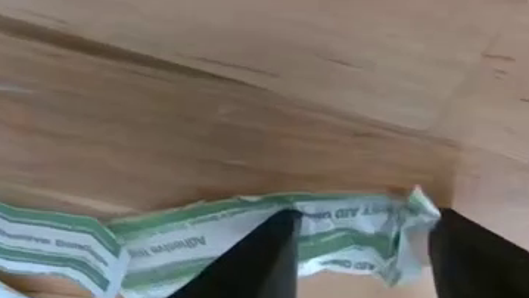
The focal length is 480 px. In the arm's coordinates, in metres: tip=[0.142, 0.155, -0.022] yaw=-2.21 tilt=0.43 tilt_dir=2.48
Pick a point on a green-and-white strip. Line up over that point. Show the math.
Green-and-white strip: pixel (336, 217)
Spot straight below the gripper: (372, 224)
Error right in the picture ≈ -0.009 m
Error up in the picture ≈ 0.007 m
Picture right, in the arm's axes = (cos(yaw), sin(yaw)) = (cos(-2.21), sin(-2.21)) = (-0.597, -0.803)
Picture up, in the arm's axes = (-sin(yaw), cos(yaw)) = (0.803, -0.597)
Move = error right · picture right + error up · picture up = -0.009 · (-0.597, -0.803) + 0.007 · (0.803, -0.597) = (0.011, 0.003) m
New position = tip + move = (0.142, 0.155) + (0.011, 0.003) = (0.153, 0.158) m
Length of the move = √(0.011² + 0.003²) = 0.011 m
Lined up to begin with (within 0.02 m)? 0.011 < 0.02, so yes
